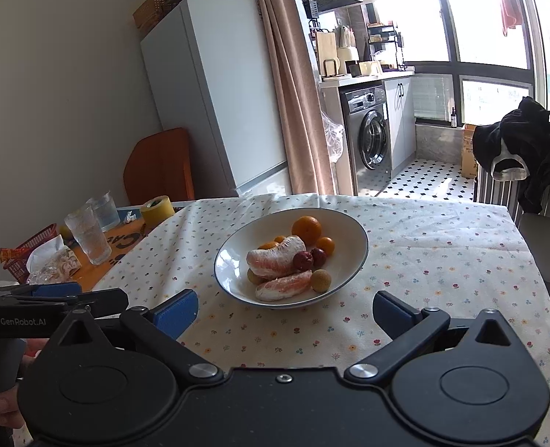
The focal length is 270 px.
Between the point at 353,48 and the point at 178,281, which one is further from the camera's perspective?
the point at 353,48

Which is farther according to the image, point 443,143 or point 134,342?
point 443,143

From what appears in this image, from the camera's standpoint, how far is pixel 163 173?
118.9cm

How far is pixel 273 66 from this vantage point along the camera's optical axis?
110.7 centimetres

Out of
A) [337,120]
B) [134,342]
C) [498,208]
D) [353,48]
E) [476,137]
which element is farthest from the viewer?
[353,48]

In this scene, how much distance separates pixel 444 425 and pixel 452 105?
9.496 ft

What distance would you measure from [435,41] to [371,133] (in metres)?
1.393

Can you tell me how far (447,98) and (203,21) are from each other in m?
2.359

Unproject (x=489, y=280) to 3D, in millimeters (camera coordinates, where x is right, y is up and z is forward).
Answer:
(266, -71, 258)

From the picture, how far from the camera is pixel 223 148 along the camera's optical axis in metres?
1.059

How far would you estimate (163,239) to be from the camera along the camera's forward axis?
1.746 feet

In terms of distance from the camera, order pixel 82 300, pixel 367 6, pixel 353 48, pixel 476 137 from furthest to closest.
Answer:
1. pixel 367 6
2. pixel 353 48
3. pixel 476 137
4. pixel 82 300

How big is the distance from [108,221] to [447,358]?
0.824 metres

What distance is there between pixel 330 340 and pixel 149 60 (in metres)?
1.461

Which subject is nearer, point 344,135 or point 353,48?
point 344,135

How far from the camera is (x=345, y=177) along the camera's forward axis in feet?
5.541

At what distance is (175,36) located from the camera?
89.1 centimetres

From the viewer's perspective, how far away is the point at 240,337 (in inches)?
11.52

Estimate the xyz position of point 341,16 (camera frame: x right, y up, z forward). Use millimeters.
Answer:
(658, 2114, 2129)

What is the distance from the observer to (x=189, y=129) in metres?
1.155

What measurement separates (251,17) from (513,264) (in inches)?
50.37

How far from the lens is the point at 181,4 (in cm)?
77.4

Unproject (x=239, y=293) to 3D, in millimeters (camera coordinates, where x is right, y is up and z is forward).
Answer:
(-44, -86, 327)
